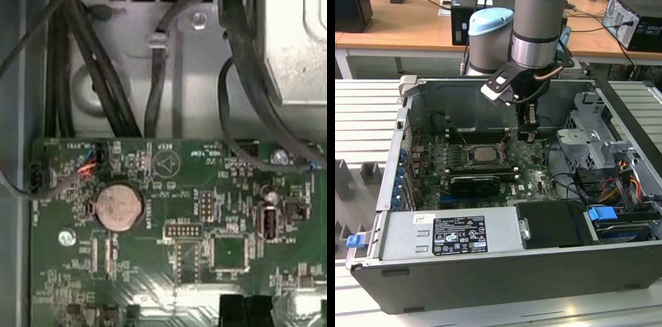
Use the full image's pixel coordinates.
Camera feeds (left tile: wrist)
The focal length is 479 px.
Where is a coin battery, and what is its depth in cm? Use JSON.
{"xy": [122, 204], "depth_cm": 20.6}
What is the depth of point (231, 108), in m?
0.23
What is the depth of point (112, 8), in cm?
22.8
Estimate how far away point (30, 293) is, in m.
0.21
